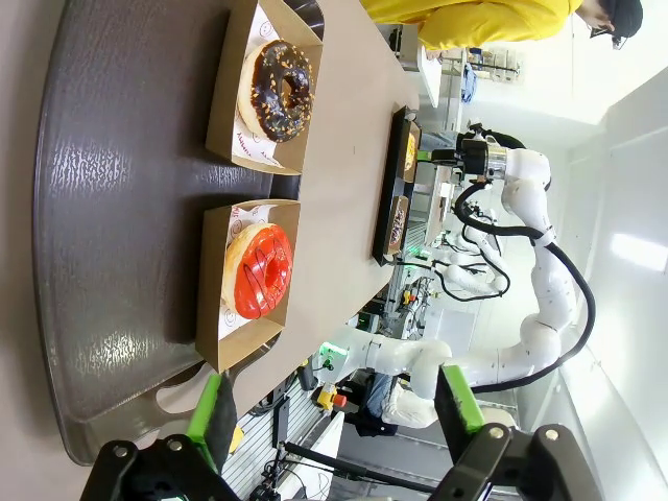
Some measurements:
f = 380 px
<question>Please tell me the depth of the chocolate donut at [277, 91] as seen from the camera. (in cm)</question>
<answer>Roughly 29.1 centimetres.</answer>
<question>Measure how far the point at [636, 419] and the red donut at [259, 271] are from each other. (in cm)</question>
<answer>Roughly 272.8 centimetres in a straight line.</answer>
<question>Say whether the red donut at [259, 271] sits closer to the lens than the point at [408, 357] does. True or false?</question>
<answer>true</answer>
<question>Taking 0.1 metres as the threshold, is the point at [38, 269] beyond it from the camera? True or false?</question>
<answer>true</answer>
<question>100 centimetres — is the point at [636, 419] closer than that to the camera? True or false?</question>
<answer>false</answer>
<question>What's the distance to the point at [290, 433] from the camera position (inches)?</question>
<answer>The depth is 40.3 inches.</answer>
